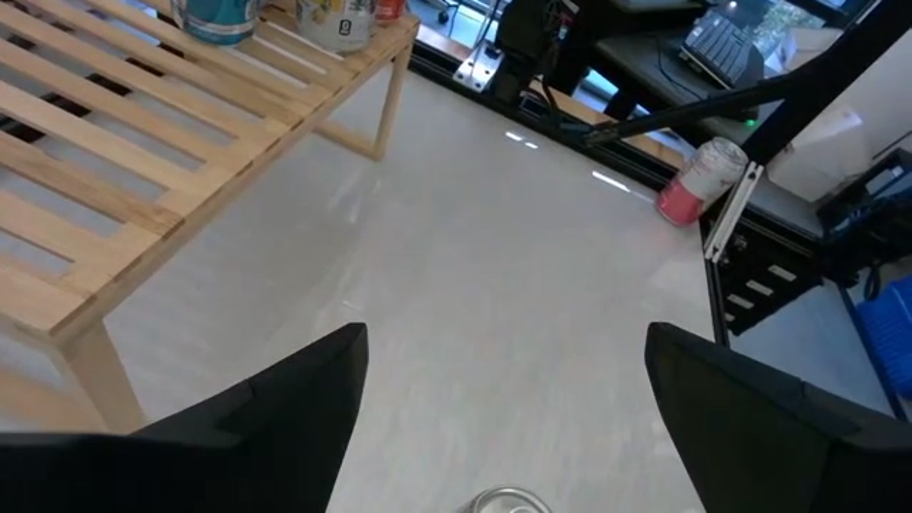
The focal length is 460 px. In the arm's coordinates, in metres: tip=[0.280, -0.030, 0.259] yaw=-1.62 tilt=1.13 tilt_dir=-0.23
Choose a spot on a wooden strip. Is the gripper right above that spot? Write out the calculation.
Wooden strip: pixel (71, 180)
Where the gripper would land: below the picture
Error right in the picture ≈ -0.161 m
Error up in the picture ≈ 0.105 m
Picture right, in the arm's axes = (cos(yaw), sin(yaw)) = (cos(-1.62), sin(-1.62)) = (-0.049, -0.999)
Picture up, in the arm's axes = (-sin(yaw), cos(yaw)) = (0.999, -0.049)
Move = error right * picture right + error up * picture up = -0.161 * (-0.049, -0.999) + 0.105 * (0.999, -0.049) = (0.113, 0.156) m
New position = tip + move = (0.280, -0.030) + (0.113, 0.156) = (0.393, 0.126) m
Length of the move = sqrt(0.113^2 + 0.156^2) = 0.193 m
Lined up (within 0.02 m)? 0.193 >= 0.02, so no
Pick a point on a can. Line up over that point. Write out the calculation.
Can: pixel (217, 20)
Where the gripper would land: below the picture
Error right in the picture ≈ -0.146 m
Error up in the picture ≈ 0.240 m
Picture right, in the arm's axes = (cos(yaw), sin(yaw)) = (cos(-1.62), sin(-1.62)) = (-0.049, -0.999)
Picture up, in the arm's axes = (-sin(yaw), cos(yaw)) = (0.999, -0.049)
Move = error right * picture right + error up * picture up = -0.146 * (-0.049, -0.999) + 0.240 * (0.999, -0.049) = (0.247, 0.134) m
New position = tip + move = (0.280, -0.030) + (0.247, 0.134) = (0.527, 0.104) m
Length of the move = sqrt(0.247^2 + 0.134^2) = 0.281 m
Lined up before moving (within 0.02 m)? 0.281 >= 0.02, so no
